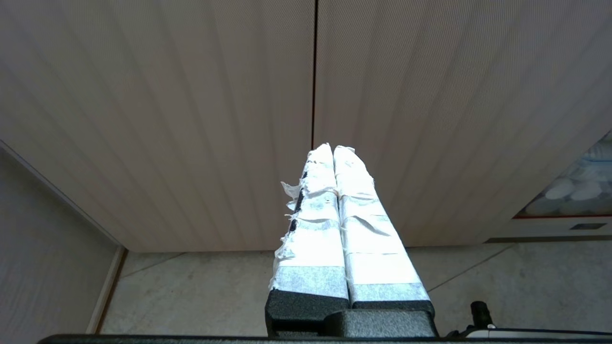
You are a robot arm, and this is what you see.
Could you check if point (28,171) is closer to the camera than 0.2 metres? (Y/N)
N.
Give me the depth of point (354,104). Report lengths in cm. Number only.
37.7
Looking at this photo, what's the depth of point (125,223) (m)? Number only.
0.615
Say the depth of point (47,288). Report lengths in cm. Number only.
55.6
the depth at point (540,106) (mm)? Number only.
389
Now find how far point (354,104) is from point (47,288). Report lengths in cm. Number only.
62.4
